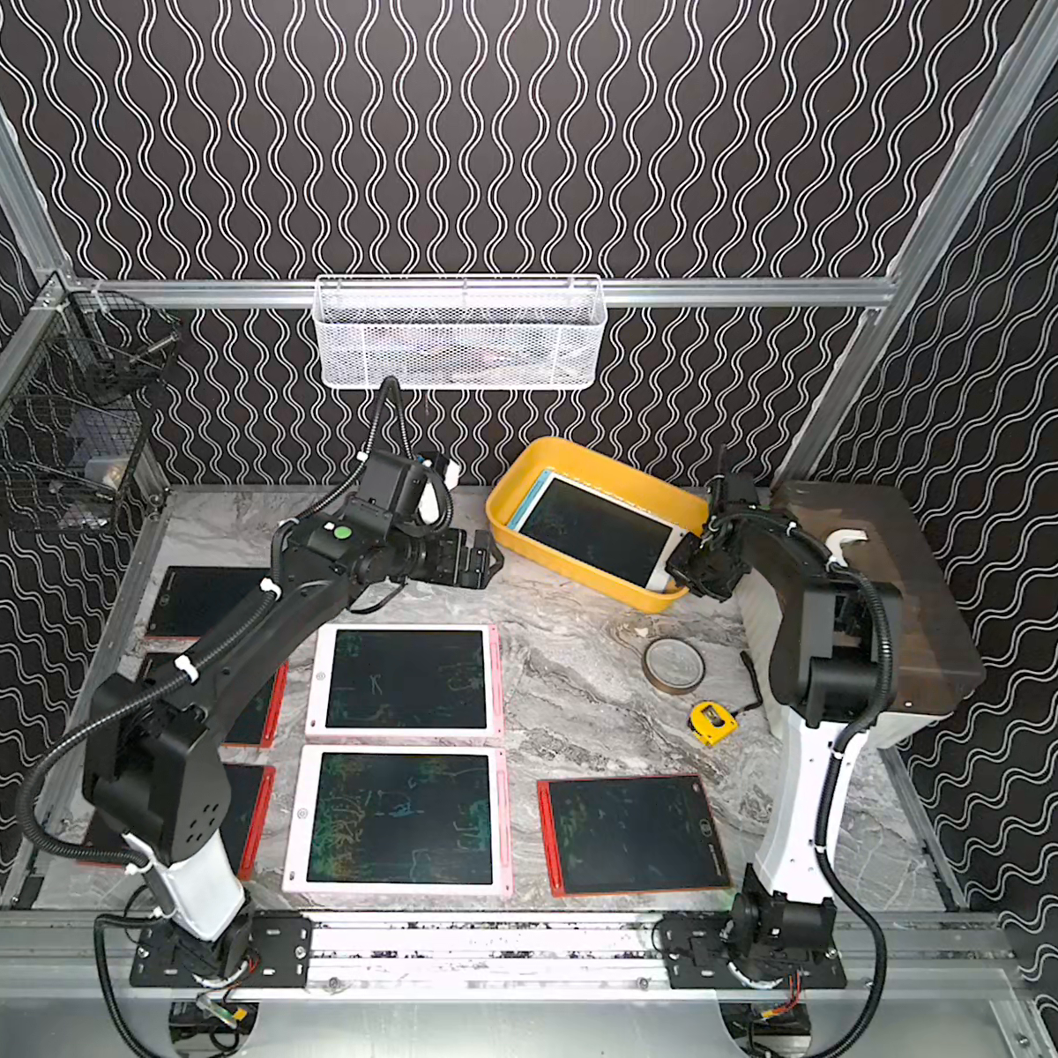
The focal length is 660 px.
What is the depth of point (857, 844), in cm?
83.7
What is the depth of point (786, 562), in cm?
70.0
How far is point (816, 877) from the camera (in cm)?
64.7
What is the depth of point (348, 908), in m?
0.79
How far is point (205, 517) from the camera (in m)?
1.19
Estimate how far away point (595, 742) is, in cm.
92.5
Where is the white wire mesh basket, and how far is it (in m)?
(379, 332), 1.298 m
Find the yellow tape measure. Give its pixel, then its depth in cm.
(711, 722), 91.8 cm
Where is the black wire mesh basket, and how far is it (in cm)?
(66, 435), 91.8 cm
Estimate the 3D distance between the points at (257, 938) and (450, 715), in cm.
36.3
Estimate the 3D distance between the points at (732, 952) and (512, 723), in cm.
36.6
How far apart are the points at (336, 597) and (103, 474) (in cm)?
44.7
